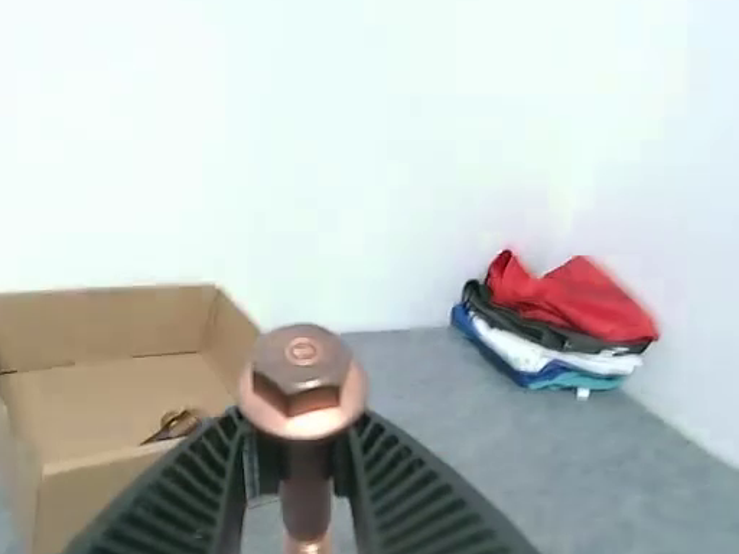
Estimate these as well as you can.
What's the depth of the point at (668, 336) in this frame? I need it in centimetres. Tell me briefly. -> In this image, the depth of the point at (668, 336) is roughly 74.0 cm.
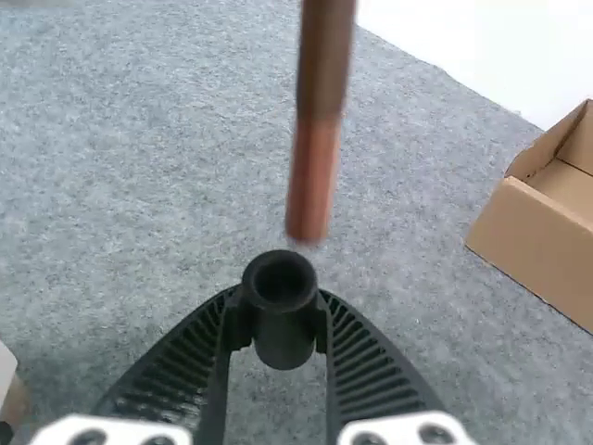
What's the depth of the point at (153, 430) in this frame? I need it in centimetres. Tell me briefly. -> In this image, the depth of the point at (153, 430) is roughly 7.2 cm.
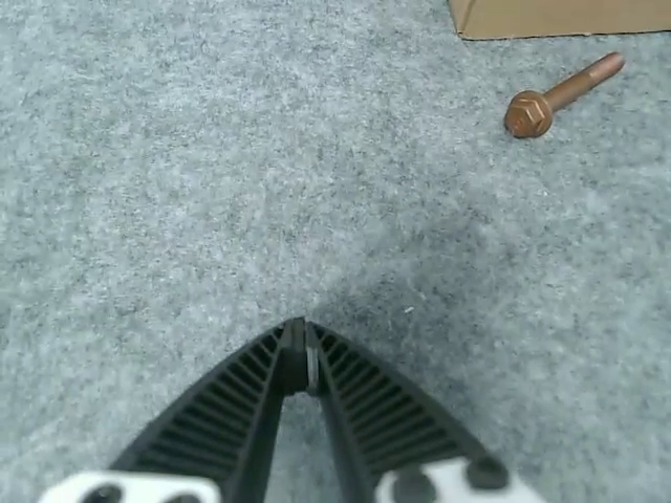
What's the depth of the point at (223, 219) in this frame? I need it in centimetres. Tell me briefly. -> In this image, the depth of the point at (223, 219) is roughly 18.3 cm.
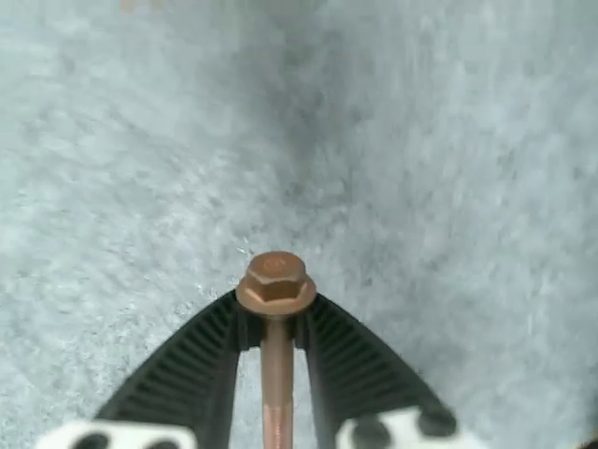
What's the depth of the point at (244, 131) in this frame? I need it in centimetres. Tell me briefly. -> In this image, the depth of the point at (244, 131) is roughly 22.4 cm.
